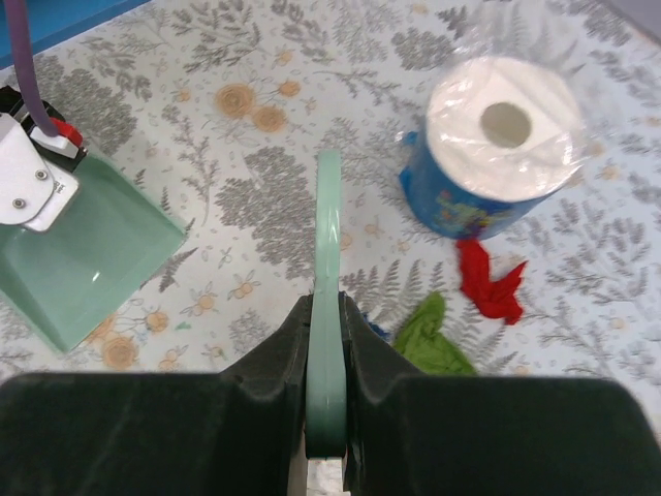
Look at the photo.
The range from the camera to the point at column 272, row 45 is 41.4 cm.
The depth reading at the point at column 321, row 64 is 40.7 cm.
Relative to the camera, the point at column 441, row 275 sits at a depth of 35.1 cm.
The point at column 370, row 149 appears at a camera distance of 38.3 cm.
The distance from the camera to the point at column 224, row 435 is 4.0 cm.
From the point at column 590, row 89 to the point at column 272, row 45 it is 32.2 cm.
